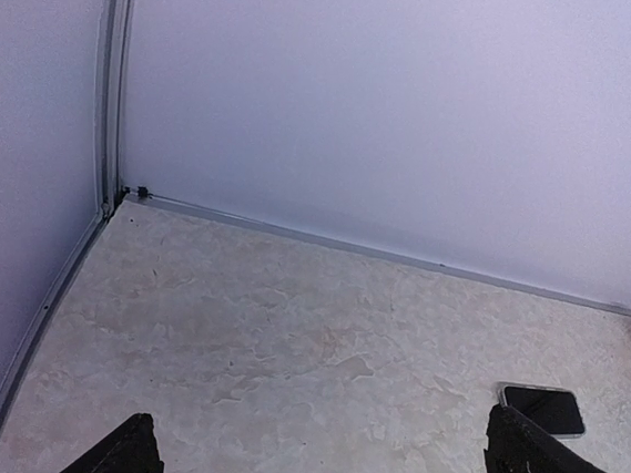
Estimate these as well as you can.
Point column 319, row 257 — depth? 53.6 centimeters.
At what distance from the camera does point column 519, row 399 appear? 42.2 centimeters.
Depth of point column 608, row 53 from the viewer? 38.6 centimeters.
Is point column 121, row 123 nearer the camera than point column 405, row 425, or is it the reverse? Point column 405, row 425.
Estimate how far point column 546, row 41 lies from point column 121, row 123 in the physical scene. 56.0 centimeters.
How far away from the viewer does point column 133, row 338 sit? 36.0 centimeters.
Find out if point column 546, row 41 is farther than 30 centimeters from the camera Yes.
